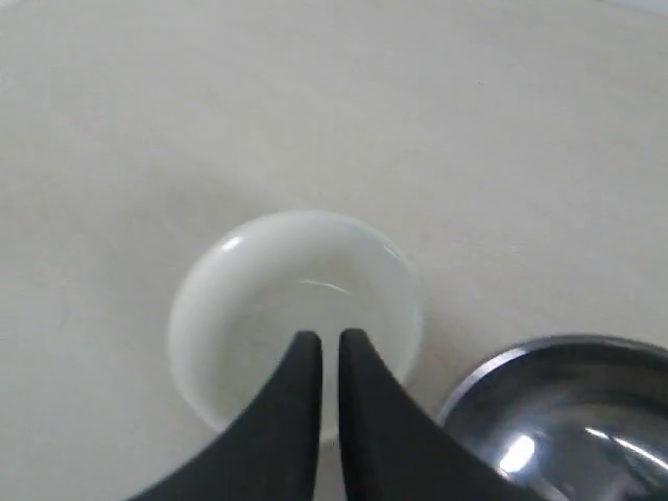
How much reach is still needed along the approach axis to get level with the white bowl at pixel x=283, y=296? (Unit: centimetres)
17.8
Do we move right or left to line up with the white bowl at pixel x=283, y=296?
left
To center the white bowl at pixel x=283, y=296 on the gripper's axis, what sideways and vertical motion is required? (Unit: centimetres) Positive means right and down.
[-2.7, 7.6]
